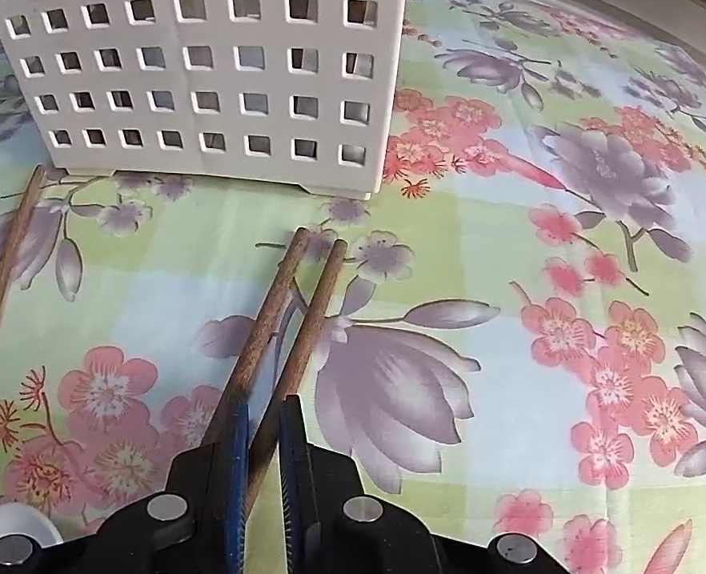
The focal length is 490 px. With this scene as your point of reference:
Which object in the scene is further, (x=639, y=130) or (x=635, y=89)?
(x=635, y=89)

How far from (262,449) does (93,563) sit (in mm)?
72

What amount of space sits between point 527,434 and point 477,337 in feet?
0.117

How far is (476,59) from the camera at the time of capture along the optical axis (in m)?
0.279

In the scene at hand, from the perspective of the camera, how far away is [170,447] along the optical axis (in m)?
0.127

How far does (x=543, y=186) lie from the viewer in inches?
8.20

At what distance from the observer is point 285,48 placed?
137 mm

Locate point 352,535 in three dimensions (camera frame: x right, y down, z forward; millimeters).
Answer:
(1, 40, 74)

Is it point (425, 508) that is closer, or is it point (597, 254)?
point (425, 508)

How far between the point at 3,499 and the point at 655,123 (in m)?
0.377

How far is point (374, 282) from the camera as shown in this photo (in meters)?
0.167

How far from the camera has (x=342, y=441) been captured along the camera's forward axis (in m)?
0.134

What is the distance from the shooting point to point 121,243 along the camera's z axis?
16.9 centimetres

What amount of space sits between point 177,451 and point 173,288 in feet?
0.190

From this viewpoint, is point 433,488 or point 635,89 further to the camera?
point 635,89

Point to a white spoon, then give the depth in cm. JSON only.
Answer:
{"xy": [12, 519], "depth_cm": 10.2}

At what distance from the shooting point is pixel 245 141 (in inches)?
6.65

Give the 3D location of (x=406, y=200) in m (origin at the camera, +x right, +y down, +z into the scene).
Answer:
(0.022, -0.034, 0.193)

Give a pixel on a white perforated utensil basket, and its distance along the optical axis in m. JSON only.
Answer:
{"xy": [193, 29], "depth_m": 0.132}
